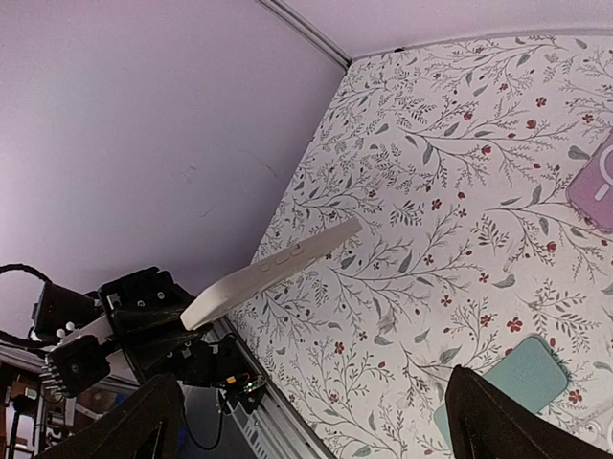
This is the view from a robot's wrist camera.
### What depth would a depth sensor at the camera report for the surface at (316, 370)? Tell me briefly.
The distance from the camera to the surface at (316, 370) is 47.5 cm.

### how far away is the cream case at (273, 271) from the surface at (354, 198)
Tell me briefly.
Between the surface at (354, 198) and the cream case at (273, 271), the distance is 39.2 cm.

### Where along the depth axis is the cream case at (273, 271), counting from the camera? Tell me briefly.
The cream case at (273, 271) sits 18.9 cm from the camera.

